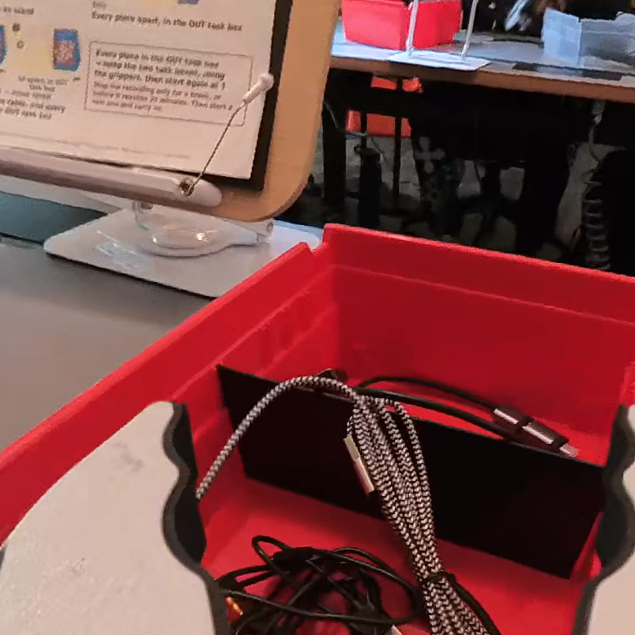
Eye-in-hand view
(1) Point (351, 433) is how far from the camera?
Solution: It's 274 millimeters away.
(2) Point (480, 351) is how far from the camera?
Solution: It's 404 millimeters away.
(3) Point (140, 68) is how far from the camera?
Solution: It's 517 millimeters away.
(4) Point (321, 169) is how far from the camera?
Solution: It's 3159 millimeters away.
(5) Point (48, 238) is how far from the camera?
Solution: It's 670 millimeters away.
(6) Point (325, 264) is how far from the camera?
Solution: It's 426 millimeters away.
